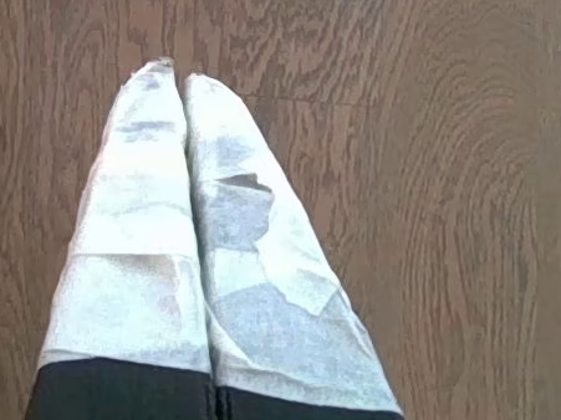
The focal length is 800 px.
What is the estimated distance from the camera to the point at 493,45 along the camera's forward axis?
2.325 feet

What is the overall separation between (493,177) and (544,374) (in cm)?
15.7

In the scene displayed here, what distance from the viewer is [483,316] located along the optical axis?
0.683m

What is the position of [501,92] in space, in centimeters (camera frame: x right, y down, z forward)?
(17.7, -9.8, 70.6)

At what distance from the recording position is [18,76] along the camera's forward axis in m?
0.619

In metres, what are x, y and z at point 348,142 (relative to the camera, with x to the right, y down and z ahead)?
(0.052, -0.056, 0.672)

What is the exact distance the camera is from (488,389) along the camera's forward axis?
67.8cm

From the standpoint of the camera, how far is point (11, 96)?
61.6 centimetres

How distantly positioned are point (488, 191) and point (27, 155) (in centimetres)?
37.0

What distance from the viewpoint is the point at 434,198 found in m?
0.684

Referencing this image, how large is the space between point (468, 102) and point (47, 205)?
0.353m

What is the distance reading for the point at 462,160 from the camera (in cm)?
69.2

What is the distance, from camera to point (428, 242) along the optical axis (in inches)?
26.71

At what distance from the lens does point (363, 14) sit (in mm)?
687

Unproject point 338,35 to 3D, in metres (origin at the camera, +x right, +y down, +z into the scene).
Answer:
(0.046, -0.145, 0.680)
